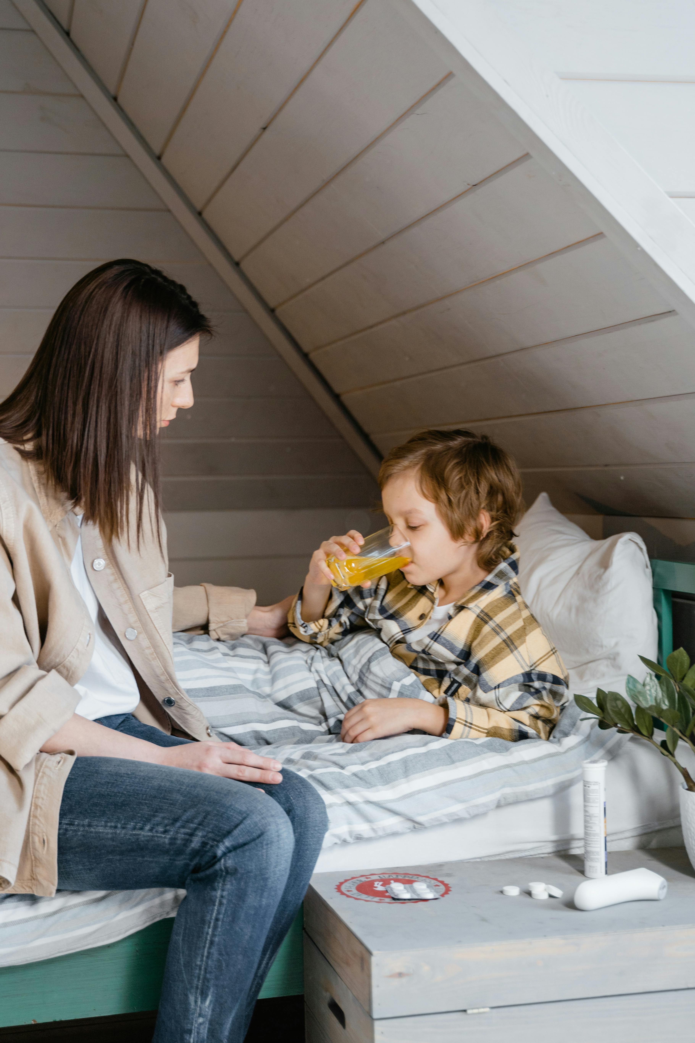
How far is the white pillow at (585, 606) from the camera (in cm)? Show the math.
Edge pixels: (546, 494), (571, 693)
Actual span ≈ 38.3 cm
Span in the image = √((571 − 546)² + (693 − 494)²) = 201 px
Focal length ≈ 880 px
Depth = focal length × actual span ÷ span in the image = 880 × 38.3 ÷ 201 = 167.7 cm
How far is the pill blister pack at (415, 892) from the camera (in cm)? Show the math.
Edge pixels: (387, 892), (437, 893)
Actual span ≈ 6.5 cm
Span in the image = √((437 − 387)² + (893 − 892)²) = 50 px
Depth = focal length × actual span ÷ span in the image = 880 × 6.5 ÷ 50 = 114.4 cm
